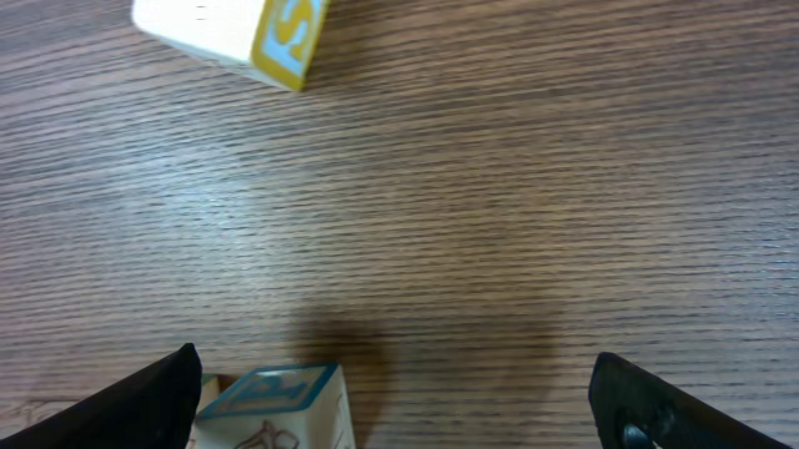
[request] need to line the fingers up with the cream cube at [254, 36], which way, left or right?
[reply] left
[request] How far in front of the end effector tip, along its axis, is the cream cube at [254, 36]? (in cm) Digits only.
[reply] 2.4
